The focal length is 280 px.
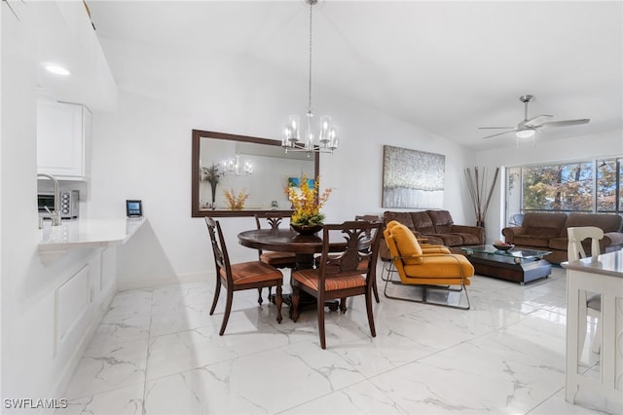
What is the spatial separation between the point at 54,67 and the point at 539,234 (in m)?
7.15

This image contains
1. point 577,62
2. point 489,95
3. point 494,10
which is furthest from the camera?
point 489,95

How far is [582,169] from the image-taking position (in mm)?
5613

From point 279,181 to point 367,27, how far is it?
229cm

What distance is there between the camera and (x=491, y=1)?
8.65 ft

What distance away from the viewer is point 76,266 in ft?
6.08

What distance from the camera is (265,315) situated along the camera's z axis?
2.68 metres

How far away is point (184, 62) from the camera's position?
3643mm

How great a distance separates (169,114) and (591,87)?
5507mm

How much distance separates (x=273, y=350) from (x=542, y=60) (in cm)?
427

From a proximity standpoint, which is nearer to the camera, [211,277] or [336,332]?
[336,332]

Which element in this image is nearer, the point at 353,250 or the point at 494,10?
the point at 353,250

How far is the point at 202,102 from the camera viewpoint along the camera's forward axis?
3768 mm

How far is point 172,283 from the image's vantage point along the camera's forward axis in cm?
365

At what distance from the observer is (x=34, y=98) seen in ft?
4.17

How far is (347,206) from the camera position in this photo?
5.02 metres

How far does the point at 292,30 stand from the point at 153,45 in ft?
5.63

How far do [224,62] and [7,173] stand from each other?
3.40m

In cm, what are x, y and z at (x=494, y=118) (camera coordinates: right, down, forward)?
(330, -160, 509)

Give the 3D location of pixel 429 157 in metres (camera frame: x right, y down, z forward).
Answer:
(2.54, -1.08, 6.08)

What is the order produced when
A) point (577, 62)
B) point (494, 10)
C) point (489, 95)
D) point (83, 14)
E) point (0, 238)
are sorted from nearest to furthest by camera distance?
point (0, 238), point (83, 14), point (494, 10), point (577, 62), point (489, 95)

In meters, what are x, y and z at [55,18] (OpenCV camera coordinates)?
(-1.32, -0.98, 1.47)

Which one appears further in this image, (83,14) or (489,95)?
(489,95)
